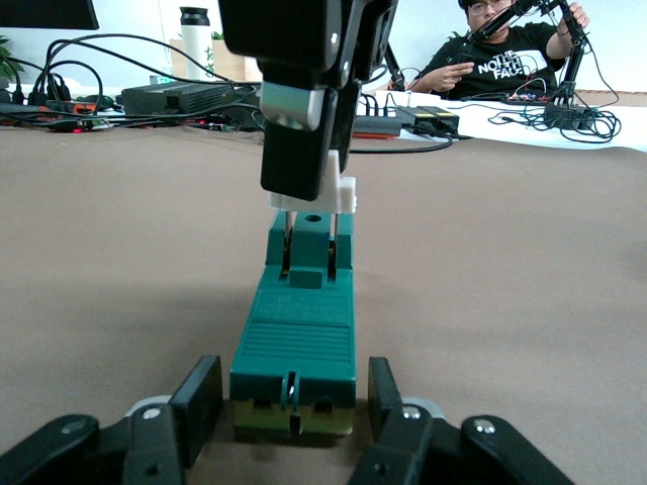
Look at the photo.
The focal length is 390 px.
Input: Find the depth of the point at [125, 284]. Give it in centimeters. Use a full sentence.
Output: Seen from the camera, the point at [125, 284] lies at a depth of 23 cm.
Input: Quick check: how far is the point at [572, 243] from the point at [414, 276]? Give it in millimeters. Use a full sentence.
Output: The Euclidean distance from the point at [572, 243] to the point at [414, 276] measures 141 mm.
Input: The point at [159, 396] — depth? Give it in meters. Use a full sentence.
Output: Measured from the camera, the point at [159, 396] is 0.15 m away.
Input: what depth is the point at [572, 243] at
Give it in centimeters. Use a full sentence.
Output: The point at [572, 243] sits 29 cm from the camera.
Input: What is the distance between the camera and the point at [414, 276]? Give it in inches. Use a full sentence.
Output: The camera is separated from the point at [414, 276] by 10 in.
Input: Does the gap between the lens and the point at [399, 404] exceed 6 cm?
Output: Yes
